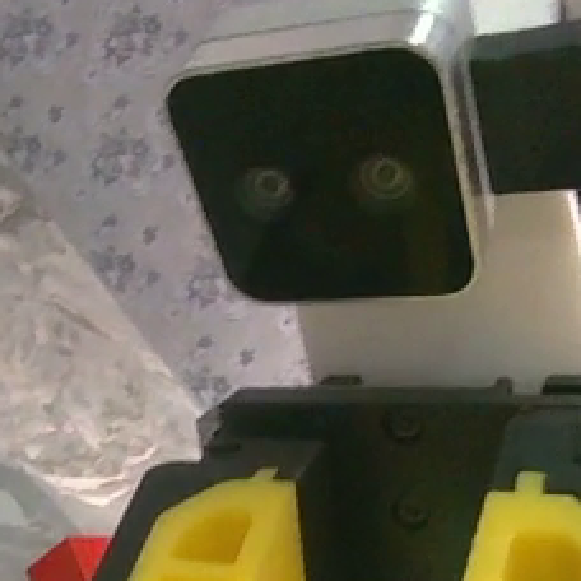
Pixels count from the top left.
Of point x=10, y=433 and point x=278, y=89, point x=278, y=89 is higher.
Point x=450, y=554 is 23.2 cm above the table.
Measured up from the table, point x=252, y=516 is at 22.1 cm.
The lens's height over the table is 28.7 cm.
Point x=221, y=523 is 21.6 cm above the table.
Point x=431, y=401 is 24.6 cm above the table.
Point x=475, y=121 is 27.8 cm above the table.
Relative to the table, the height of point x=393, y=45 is 27.7 cm.
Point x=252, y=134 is 25.3 cm above the table.
